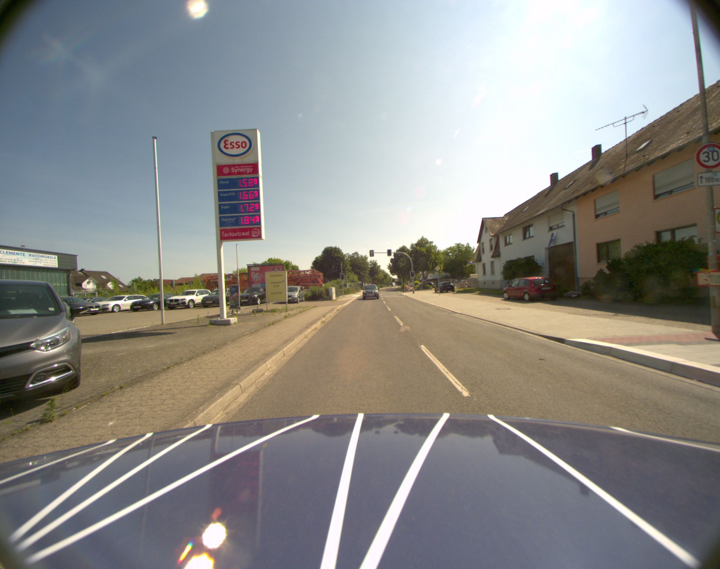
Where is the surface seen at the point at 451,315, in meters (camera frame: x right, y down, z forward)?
(4.71, 1.49, 13.24)

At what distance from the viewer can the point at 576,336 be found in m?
7.04

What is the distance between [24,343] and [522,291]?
62.6 ft

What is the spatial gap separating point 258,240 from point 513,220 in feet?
97.8

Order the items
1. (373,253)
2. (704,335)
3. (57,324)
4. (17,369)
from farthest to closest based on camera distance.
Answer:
(373,253) → (704,335) → (57,324) → (17,369)

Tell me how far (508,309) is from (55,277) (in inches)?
1387

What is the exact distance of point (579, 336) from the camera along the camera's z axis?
22.9 ft

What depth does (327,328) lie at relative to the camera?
1003 cm

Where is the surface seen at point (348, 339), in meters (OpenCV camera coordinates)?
(-0.41, 1.63, 7.84)

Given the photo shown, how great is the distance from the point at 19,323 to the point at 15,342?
2.26ft

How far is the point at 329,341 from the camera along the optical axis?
773 cm

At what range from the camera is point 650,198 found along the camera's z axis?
12744 mm

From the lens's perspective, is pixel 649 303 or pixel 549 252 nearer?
pixel 649 303

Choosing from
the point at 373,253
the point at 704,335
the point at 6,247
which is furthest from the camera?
the point at 373,253

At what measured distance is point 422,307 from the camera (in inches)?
693

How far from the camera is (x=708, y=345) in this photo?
5324 millimetres

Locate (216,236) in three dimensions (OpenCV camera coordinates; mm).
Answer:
(-5374, -1882, 9379)

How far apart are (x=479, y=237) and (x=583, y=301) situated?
25061mm

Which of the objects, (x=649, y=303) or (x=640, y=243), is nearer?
(x=649, y=303)

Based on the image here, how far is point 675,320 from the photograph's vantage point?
8057 millimetres

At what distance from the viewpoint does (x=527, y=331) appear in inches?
318

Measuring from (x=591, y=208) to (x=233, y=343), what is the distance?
22.0 metres
